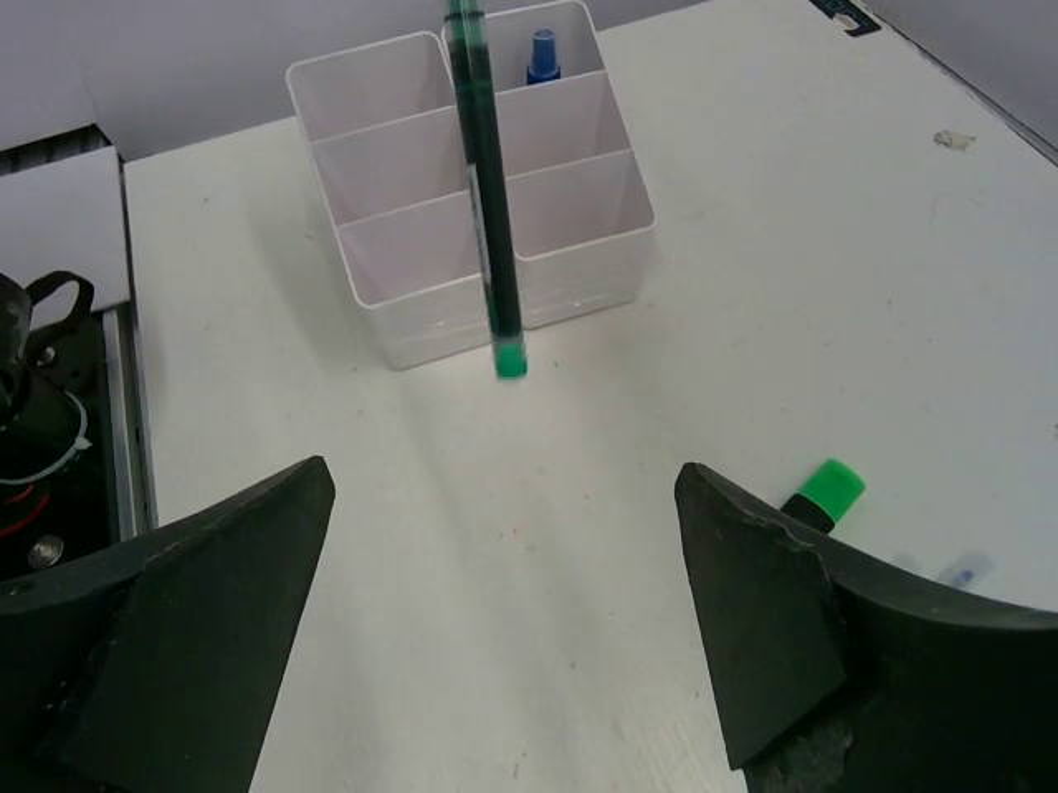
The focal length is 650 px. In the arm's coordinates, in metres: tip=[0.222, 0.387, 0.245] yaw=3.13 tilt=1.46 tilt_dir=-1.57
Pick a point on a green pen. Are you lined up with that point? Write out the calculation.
Green pen: pixel (471, 28)
Where the gripper would land if lowered vertically: (535, 670)
Error right in the image ~ -0.007 m
Error up in the image ~ 0.094 m
Image right, in the arm's axes = (cos(yaw), sin(yaw)) = (cos(3.13), sin(3.13)) = (-1.000, 0.012)
Image up, in the arm's axes = (-sin(yaw), cos(yaw)) = (-0.012, -1.000)
Move = error right * image right + error up * image up = -0.007 * (-1.000, 0.012) + 0.094 * (-0.012, -1.000) = (0.006, -0.094) m
New position = tip + move = (0.222, 0.387) + (0.006, -0.094) = (0.228, 0.293) m
Length of the move = sqrt(0.006**2 + (-0.094)**2) = 0.094 m
Lined up (within 0.02 m)? 0.094 >= 0.02, so no
